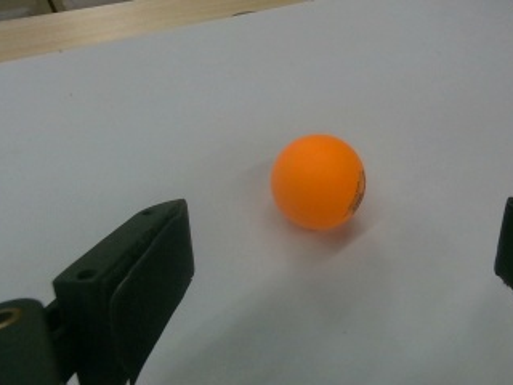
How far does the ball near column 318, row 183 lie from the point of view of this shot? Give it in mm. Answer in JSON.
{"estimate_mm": 132}
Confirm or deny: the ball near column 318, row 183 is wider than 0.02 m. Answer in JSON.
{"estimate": true}
